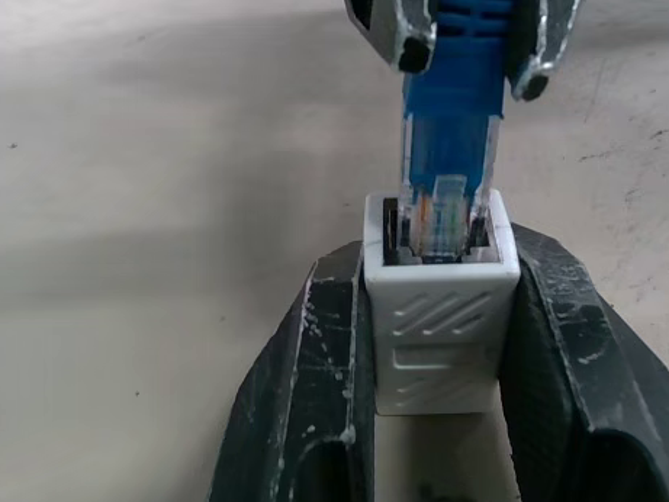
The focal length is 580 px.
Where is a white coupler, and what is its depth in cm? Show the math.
Pixel: (438, 331)
Edge pixels: (371, 306), (513, 300)
Size in pixels = sqrt((513 - 371)**2 + (306 - 300)**2) = 142 px
Actual size ~ 1.9 cm
Depth = focal length * actual size / size in pixels = 580 * 1.9 / 142 = 7.8 cm
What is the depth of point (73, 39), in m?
0.194
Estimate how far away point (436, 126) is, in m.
0.072
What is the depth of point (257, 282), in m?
0.115
